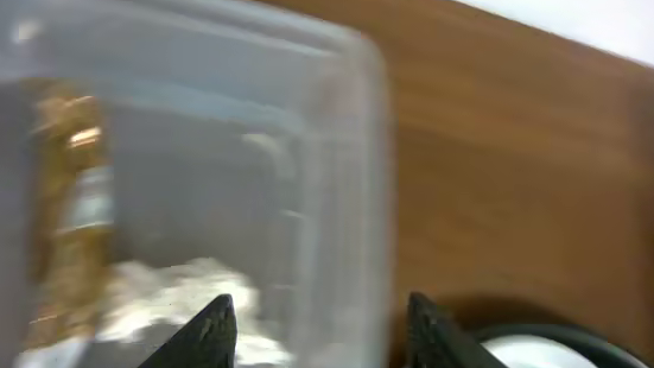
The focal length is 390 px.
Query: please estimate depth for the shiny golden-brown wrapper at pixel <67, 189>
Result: 20.5 cm
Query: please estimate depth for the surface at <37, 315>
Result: 20.6 cm
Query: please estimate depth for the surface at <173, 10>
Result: 19.6 cm
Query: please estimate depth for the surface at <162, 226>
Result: 23.8 cm
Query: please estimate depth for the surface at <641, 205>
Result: 36.1 cm
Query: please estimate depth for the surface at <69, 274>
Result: 18.8 cm
